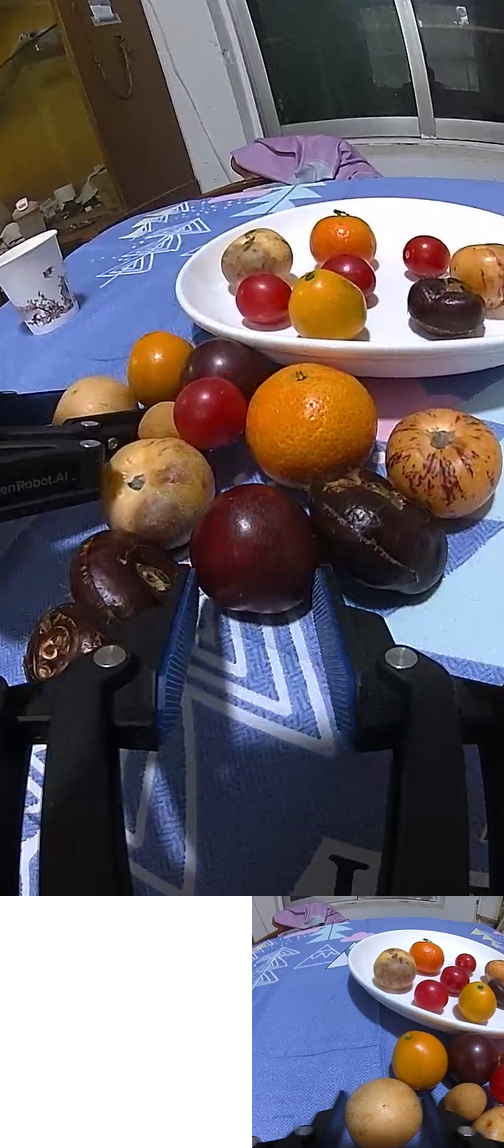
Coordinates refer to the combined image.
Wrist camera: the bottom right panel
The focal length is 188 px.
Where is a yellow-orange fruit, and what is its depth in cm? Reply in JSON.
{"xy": [420, 1060], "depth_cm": 10.9}
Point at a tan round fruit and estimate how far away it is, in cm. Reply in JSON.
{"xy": [383, 1115], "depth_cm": 9.0}
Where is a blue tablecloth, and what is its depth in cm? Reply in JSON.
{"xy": [280, 1061], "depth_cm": 14.6}
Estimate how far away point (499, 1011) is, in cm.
18.1
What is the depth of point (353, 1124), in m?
0.09
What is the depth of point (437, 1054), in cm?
11.2
